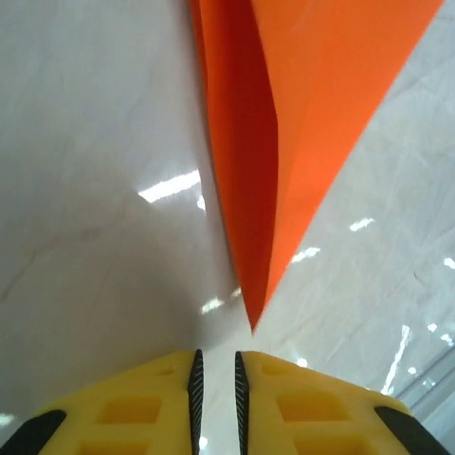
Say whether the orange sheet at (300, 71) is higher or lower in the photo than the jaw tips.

higher

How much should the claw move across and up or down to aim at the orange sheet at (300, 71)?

right 1.5 cm / up 6.8 cm

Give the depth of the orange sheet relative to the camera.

7.0 cm

